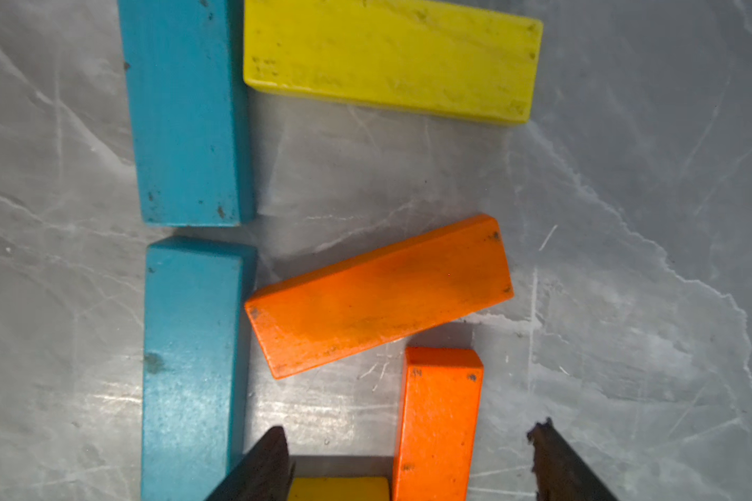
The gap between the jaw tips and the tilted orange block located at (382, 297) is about 5 cm.
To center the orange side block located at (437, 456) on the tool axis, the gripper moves 1 cm right and 4 cm down.
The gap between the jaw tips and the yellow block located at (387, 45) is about 11 cm.
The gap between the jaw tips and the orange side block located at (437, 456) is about 5 cm.
